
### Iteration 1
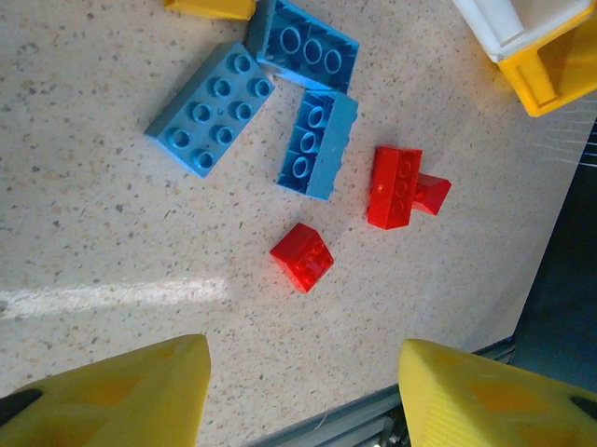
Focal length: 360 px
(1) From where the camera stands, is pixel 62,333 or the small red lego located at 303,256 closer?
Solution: Pixel 62,333
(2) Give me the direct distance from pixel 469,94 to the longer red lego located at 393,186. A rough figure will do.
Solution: 15 centimetres
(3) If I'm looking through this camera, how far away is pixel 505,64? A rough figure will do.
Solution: 31 centimetres

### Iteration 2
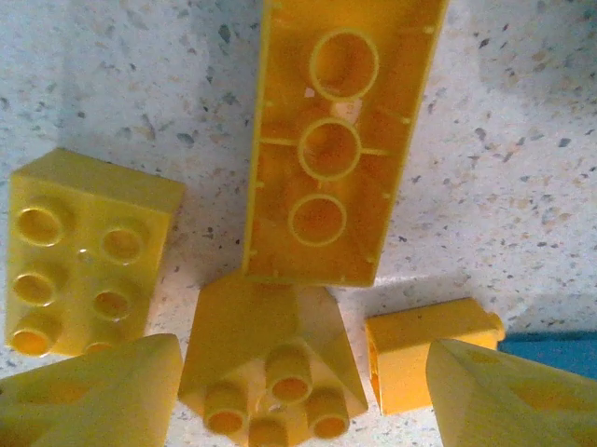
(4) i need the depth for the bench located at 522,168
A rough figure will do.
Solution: 10 centimetres
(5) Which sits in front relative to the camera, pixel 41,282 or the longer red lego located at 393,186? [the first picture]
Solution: Pixel 41,282
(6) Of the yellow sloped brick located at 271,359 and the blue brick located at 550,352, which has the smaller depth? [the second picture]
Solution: The yellow sloped brick
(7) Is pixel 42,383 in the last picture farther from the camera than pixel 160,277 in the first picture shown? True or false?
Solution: False
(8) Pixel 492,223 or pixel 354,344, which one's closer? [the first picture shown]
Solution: Pixel 354,344
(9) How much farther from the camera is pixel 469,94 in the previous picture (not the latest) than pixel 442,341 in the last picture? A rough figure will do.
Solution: 26 centimetres
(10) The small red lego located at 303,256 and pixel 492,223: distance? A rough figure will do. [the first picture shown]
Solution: 34 centimetres
